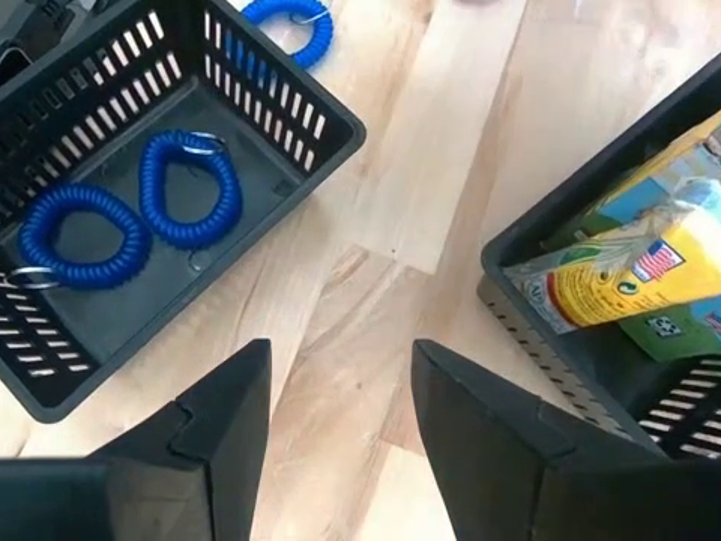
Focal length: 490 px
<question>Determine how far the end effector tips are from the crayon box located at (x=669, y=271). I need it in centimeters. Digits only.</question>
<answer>10.5</answer>
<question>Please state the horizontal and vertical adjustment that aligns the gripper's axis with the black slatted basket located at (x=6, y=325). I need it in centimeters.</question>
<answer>left: 12.0, down: 2.5</answer>
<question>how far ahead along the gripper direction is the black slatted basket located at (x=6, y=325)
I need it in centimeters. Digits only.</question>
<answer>6.5</answer>
